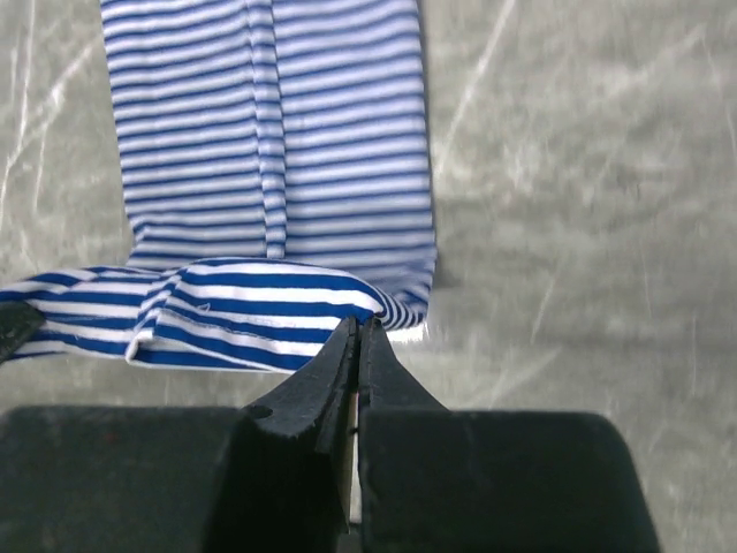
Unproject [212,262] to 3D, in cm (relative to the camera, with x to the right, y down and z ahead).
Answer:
(-7.1, -0.5, 19.4)

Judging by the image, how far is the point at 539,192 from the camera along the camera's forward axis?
223mm

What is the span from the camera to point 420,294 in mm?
225

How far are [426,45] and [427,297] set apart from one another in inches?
5.04

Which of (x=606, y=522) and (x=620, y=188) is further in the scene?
(x=620, y=188)

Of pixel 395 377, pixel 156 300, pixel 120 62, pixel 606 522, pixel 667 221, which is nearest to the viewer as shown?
pixel 606 522

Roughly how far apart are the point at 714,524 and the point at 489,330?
0.14 m

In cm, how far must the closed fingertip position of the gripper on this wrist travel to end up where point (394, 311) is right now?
3.4

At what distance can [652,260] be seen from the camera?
0.21 meters

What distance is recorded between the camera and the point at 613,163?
21.2 centimetres

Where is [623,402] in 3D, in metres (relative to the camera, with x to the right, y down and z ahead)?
(0.123, 0.064, 0.224)

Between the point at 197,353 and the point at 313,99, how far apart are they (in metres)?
0.14

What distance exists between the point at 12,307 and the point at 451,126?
8.48 inches

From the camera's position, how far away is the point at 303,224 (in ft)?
0.82

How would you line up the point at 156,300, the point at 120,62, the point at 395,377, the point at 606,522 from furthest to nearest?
the point at 120,62
the point at 156,300
the point at 395,377
the point at 606,522

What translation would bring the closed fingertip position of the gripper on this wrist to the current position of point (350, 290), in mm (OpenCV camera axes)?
(-5, -12, 25)

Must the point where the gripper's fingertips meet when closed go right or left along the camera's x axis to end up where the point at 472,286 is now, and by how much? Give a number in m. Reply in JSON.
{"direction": "right", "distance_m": 0.055}

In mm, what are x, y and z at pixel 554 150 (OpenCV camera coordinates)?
(86, -60, 218)

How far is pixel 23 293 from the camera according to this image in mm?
193

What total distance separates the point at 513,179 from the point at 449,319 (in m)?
0.08

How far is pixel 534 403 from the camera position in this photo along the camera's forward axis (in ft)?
0.77

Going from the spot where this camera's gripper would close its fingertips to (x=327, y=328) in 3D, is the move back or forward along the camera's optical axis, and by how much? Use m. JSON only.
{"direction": "forward", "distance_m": 0.028}

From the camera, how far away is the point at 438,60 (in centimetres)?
22.8

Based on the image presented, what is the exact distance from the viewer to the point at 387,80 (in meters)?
0.23

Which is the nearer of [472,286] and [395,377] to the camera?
[395,377]

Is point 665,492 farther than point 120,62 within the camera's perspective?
No
